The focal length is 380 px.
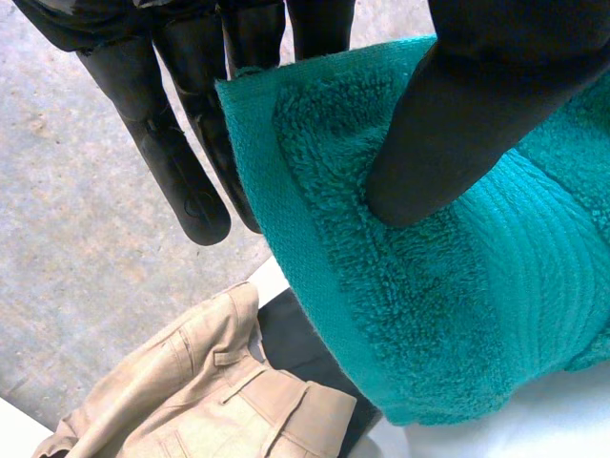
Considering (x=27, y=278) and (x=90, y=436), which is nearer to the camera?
(x=90, y=436)

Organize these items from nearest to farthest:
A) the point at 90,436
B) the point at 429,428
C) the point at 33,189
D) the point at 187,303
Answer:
the point at 429,428
the point at 90,436
the point at 33,189
the point at 187,303

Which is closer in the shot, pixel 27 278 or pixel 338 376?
pixel 338 376

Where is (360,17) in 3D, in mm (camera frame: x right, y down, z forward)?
(112, -437, 756)

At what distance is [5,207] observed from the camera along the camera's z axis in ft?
1.81

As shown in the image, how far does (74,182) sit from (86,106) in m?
0.12

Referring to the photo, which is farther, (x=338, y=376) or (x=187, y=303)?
(x=187, y=303)

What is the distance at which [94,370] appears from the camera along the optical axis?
24.45 inches

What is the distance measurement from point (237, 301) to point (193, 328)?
0.06 meters

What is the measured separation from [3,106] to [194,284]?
39.1 centimetres

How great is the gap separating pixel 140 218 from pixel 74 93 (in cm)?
21.5

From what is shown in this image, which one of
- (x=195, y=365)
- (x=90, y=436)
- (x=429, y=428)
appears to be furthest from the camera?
(x=195, y=365)

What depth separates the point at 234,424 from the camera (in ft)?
1.01

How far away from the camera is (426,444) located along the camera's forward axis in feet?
0.81

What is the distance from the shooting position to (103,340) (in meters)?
0.62

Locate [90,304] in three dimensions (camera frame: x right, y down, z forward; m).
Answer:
(-0.354, 0.119, 0.609)

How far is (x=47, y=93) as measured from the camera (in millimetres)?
558

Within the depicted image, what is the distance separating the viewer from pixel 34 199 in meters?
0.56

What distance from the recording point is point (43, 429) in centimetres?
57.6

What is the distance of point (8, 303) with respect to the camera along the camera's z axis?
563 millimetres

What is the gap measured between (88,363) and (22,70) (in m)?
0.46

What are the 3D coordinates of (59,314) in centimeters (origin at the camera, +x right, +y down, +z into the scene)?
(-39.4, 13.1, 59.3)

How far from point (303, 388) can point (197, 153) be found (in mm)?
485
